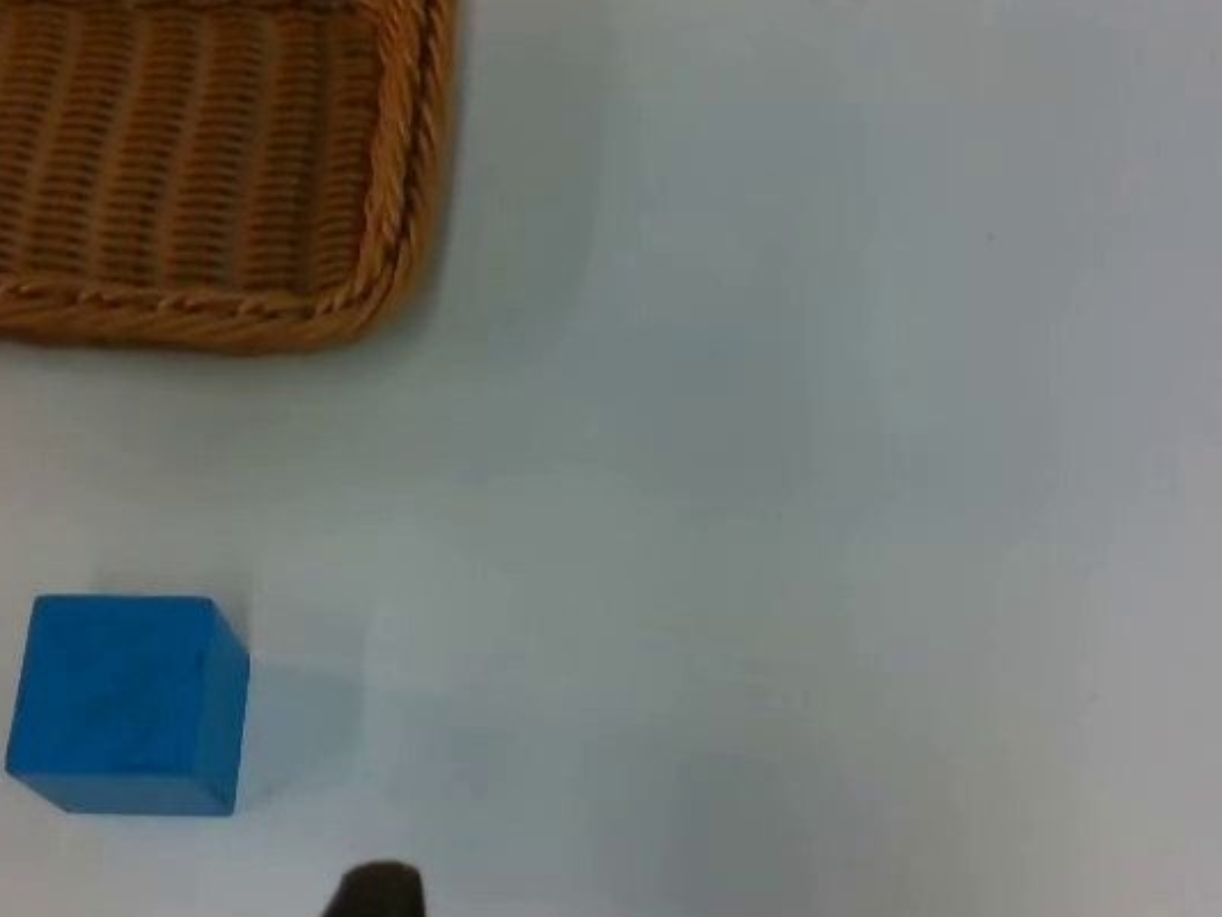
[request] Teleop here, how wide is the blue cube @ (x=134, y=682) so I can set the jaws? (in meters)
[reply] Roughly 0.061 meters.
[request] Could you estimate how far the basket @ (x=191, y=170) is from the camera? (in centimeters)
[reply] Roughly 47.7 centimeters.
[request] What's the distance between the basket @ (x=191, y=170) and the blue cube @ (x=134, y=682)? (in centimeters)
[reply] Roughly 20.0 centimeters.
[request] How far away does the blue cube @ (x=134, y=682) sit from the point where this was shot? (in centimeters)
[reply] Roughly 36.7 centimeters.
